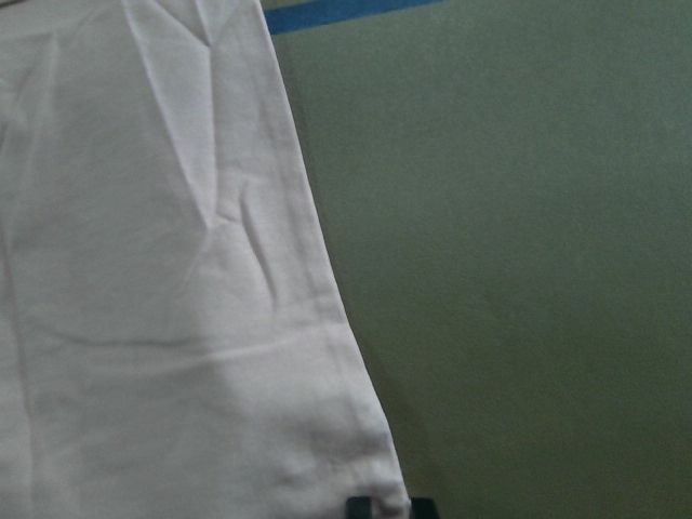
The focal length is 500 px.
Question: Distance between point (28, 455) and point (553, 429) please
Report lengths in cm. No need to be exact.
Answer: 17 cm

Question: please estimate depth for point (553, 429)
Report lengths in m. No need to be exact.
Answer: 0.16 m

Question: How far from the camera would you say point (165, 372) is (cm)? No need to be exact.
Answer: 17 cm

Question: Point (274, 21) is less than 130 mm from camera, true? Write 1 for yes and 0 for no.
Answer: 0

